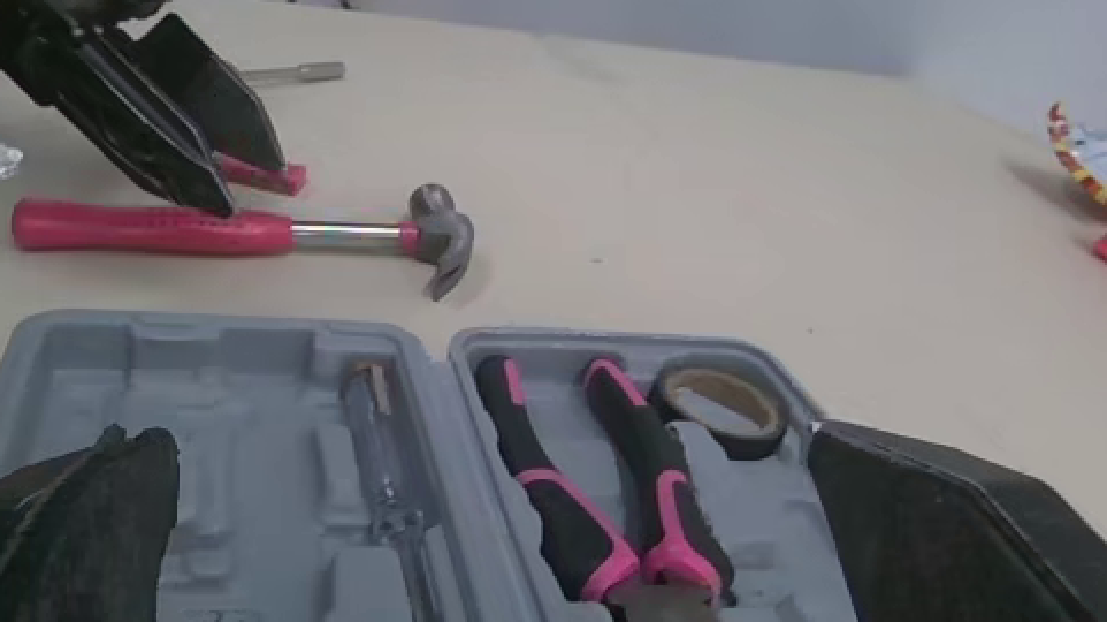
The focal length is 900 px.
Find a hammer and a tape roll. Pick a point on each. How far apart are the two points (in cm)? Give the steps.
Hammer: pixel (438, 233), depth ≈ 37.3 cm
Tape roll: pixel (689, 390), depth ≈ 31.3 cm
Difference across the image ≈ 10.7 cm
Depth difference = 37.3 - 31.3 = 6.0 cm
Total distance = √(difference across the image² + depth difference²) = √(10.7² + 6.0²) = 12.3 cm
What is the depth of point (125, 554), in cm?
8.2
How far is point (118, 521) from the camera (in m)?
0.08
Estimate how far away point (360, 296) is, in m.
0.35
